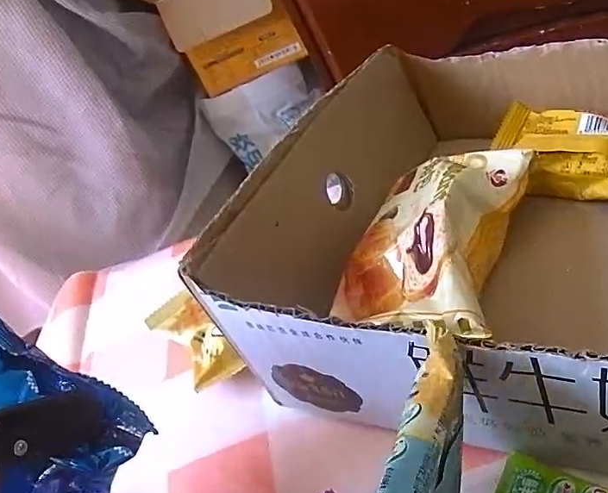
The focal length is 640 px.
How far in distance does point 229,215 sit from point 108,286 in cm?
20.7

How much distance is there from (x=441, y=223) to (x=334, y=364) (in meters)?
0.064

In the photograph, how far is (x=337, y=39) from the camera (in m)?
0.556

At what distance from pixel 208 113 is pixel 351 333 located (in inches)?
23.75

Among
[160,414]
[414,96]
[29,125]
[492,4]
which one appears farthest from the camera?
[29,125]

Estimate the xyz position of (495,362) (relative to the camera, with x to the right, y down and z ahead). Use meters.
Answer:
(0.053, 0.032, 0.172)

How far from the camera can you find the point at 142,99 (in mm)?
692

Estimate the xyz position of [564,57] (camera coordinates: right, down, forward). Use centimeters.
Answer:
(12.5, -10.1, 29.8)

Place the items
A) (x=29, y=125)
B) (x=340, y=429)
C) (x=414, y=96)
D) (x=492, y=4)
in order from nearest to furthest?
(x=340, y=429) → (x=414, y=96) → (x=492, y=4) → (x=29, y=125)

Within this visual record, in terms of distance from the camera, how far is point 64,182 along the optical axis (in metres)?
0.676

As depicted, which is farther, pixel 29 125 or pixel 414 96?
pixel 29 125

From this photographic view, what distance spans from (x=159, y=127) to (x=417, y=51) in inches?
11.99

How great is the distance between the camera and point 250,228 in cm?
26.1

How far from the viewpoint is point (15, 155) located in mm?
643

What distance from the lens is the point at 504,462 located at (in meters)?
0.212

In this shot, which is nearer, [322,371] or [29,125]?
[322,371]

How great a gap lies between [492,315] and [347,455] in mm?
83

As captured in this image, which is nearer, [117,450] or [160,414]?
[117,450]

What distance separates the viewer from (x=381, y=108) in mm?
335

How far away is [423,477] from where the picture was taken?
4.64 inches

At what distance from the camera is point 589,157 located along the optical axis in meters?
0.272

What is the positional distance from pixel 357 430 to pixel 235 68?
551 mm

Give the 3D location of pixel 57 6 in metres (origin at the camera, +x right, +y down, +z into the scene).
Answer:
(-0.259, -0.259, 0.609)
